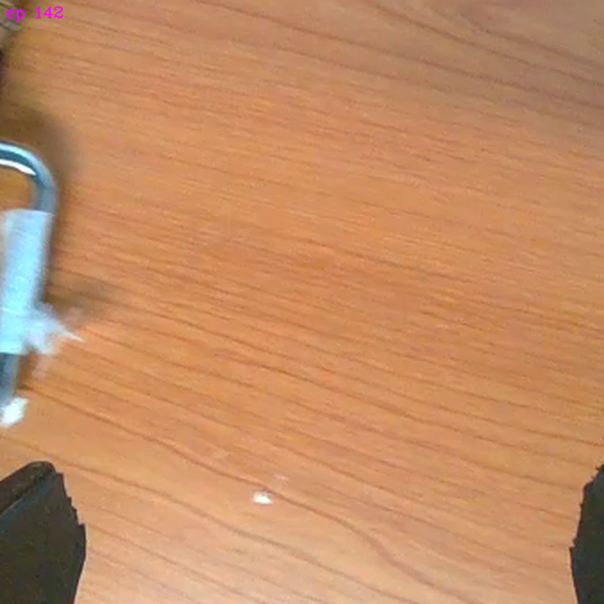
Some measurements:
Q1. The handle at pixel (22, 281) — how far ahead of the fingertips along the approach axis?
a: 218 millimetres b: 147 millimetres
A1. b

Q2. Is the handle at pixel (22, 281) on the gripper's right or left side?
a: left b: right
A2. a

